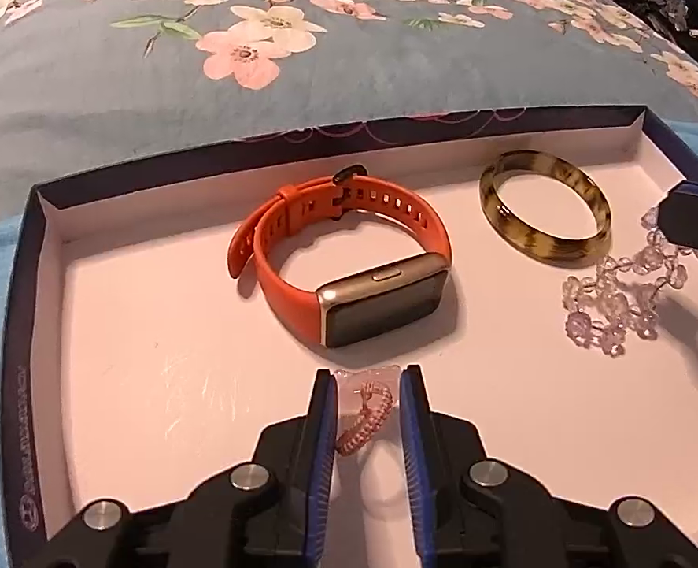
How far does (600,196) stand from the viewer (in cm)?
19.9

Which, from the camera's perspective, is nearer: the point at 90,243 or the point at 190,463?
the point at 190,463

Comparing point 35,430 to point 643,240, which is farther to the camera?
point 643,240

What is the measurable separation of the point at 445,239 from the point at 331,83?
257 mm

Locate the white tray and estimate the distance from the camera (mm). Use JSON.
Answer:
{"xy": [108, 319], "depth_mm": 152}

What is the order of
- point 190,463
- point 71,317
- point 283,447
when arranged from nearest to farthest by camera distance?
point 283,447 < point 190,463 < point 71,317

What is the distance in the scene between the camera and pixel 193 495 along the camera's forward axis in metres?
0.07

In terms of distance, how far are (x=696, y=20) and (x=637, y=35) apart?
881 mm

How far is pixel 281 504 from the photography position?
3.05 inches

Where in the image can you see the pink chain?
(360,428)

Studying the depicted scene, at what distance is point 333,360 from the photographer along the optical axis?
0.497ft

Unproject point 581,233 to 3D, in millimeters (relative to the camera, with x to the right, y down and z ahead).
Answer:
(101, -21, 194)

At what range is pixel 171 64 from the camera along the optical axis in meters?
0.34

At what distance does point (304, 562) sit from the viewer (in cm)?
6.8

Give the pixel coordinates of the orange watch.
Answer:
(351, 264)

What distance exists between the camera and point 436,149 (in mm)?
196

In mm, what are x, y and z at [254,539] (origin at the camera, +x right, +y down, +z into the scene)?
(-16, 42, 70)

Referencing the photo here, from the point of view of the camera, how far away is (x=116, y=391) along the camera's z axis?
0.453ft

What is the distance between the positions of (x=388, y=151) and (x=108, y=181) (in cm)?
10.9

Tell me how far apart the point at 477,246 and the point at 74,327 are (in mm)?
153
